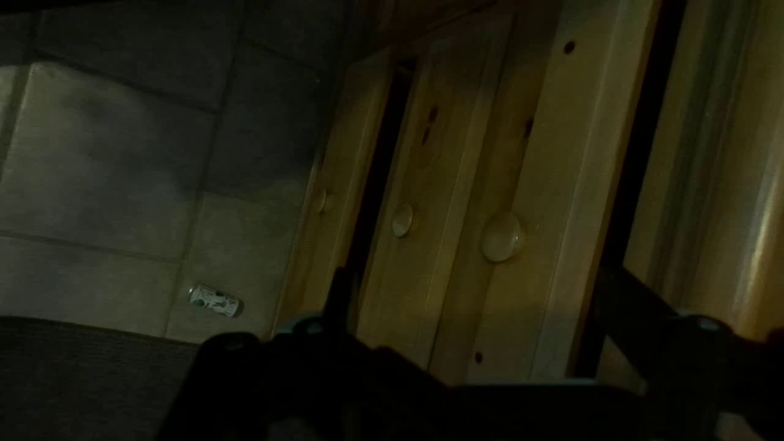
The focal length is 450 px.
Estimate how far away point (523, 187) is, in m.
0.417
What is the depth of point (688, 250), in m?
0.287
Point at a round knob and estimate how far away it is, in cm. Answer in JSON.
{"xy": [501, 237], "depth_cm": 42.2}
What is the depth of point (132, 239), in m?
0.884
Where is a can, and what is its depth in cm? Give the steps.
Pixel: (215, 299)
Opposite edges: (188, 291), (242, 310)
Apparent size = sqrt((242 - 188)^2 + (310 - 291)^2) = 57 px
True size: about 11.6 cm
Depth = focal length * true size / apparent size = 450 * 11.6 / 57 = 91.6 cm
